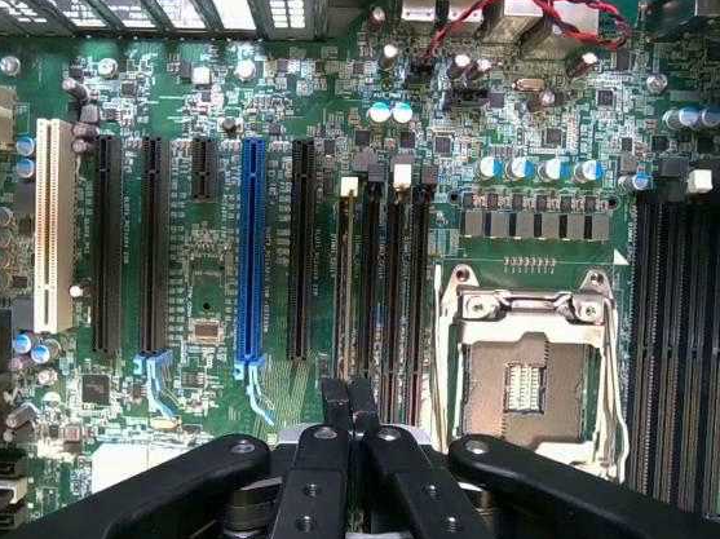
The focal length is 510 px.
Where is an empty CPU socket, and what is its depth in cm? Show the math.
Location: (526, 380)
Endpoints: (456, 364), (612, 371)
Span in pixels = √((612 - 456)² + (371 - 364)²) = 156 px
Real span ≈ 6.7 cm
Depth = focal length × real span / span in pixels = 510 × 6.7 / 156 = 21.9 cm
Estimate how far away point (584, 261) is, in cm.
21.1
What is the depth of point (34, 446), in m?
0.219
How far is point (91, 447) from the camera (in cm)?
21.9
